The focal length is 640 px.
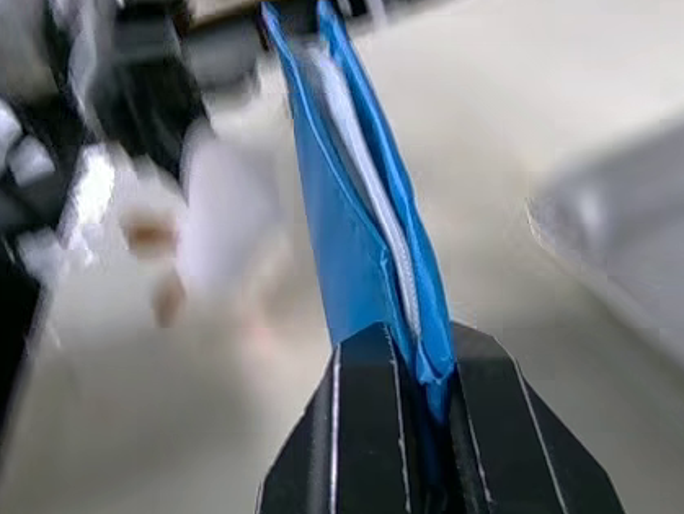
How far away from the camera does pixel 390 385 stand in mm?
71

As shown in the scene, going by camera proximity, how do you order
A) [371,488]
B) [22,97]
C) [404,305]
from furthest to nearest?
[22,97]
[404,305]
[371,488]

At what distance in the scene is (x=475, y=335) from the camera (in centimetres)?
8.2

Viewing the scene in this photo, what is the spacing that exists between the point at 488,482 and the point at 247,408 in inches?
8.26

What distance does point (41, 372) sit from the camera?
1.097 feet

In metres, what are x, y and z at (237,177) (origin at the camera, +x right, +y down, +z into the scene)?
(-0.045, -0.034, 0.283)

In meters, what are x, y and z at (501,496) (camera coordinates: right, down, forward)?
(0.015, 0.023, 0.060)

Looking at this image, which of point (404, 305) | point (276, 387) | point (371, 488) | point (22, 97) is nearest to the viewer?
point (371, 488)

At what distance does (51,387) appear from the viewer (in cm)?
32.0

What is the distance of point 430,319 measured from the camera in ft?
0.255

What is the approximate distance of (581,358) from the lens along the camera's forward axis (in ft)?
0.733

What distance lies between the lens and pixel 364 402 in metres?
0.069

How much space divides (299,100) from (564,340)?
145 millimetres

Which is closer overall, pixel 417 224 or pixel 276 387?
pixel 417 224

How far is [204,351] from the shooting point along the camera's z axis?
0.303m

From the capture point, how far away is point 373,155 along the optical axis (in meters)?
0.112

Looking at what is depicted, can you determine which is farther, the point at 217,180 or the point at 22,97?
the point at 22,97

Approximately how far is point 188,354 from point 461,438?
25.6cm

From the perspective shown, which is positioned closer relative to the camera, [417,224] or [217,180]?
[417,224]

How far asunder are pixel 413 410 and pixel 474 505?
0.015m

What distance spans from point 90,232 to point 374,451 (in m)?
0.464

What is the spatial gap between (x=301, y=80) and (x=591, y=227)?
0.187m

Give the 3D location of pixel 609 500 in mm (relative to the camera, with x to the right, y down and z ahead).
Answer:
(26, 24, 62)
